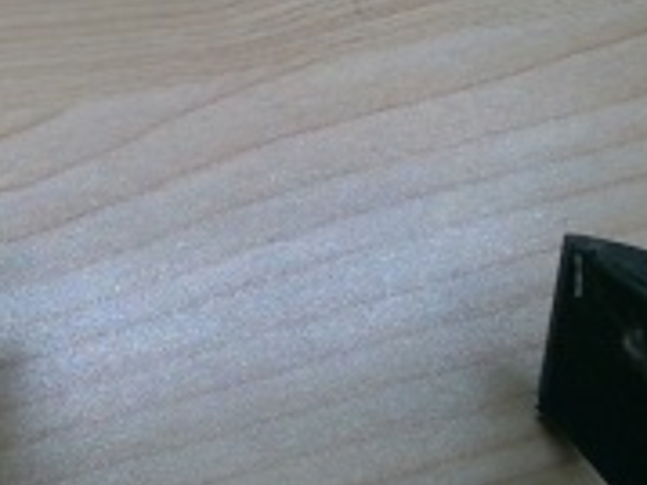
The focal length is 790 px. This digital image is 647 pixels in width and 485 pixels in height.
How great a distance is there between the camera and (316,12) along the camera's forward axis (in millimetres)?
138

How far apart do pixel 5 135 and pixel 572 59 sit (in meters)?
0.10

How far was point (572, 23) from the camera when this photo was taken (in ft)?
0.48

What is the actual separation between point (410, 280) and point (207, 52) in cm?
5.1

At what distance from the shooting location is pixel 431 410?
0.11 metres

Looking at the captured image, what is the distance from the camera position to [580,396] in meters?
0.09

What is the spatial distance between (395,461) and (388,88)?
2.38 inches

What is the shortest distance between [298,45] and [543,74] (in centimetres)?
4.1

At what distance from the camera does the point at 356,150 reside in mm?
125

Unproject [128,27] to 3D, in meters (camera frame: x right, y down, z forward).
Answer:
(-0.033, -0.037, 0.131)

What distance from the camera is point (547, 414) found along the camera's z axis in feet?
0.35

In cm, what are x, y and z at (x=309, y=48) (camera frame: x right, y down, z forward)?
(-0.3, -3.3, 13.4)

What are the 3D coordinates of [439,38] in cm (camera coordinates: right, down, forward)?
(1.9, -3.5, 13.9)

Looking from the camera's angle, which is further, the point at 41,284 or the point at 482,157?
the point at 482,157

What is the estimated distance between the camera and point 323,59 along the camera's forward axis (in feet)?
0.44

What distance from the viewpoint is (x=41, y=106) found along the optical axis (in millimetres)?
120

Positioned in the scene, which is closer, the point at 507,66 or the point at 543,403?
the point at 543,403

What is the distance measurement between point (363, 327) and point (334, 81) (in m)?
0.04

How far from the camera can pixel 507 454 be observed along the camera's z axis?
0.11 metres

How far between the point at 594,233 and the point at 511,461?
3.8 centimetres
